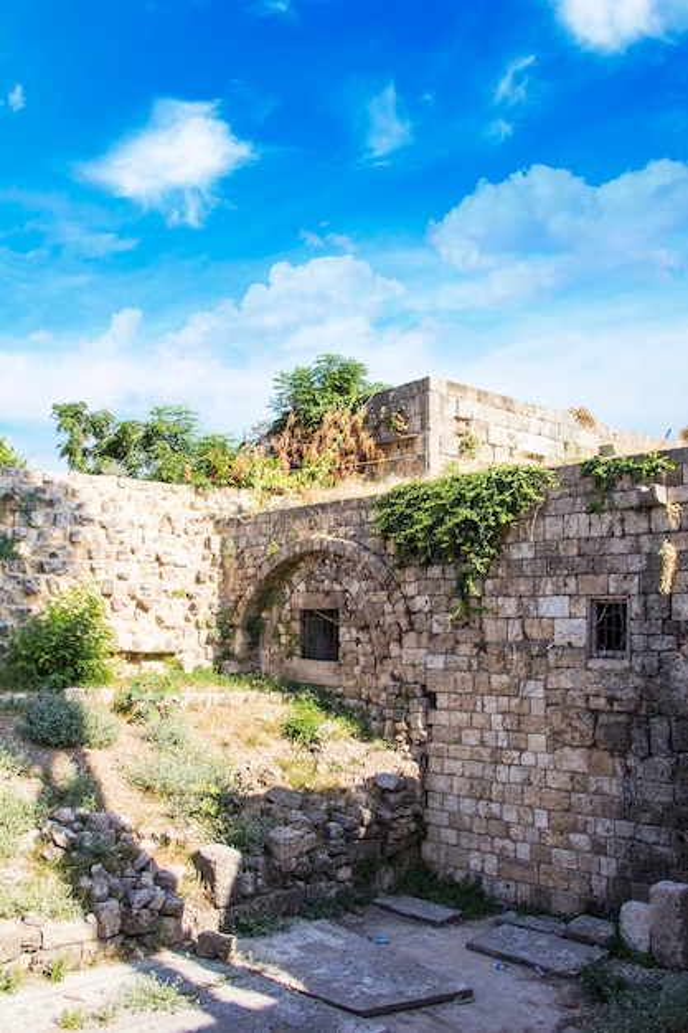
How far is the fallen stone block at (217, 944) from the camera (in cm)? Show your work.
Endpoints: (193, 946), (236, 946)
Physical size ≈ 39.1 cm
Size in pixels = 236 - 193 = 43 px
Focal length ≈ 930 px
Distance from the camera = focal length · physical size / size in pixels = 930 · 39.1 / 43 = 845.7 cm
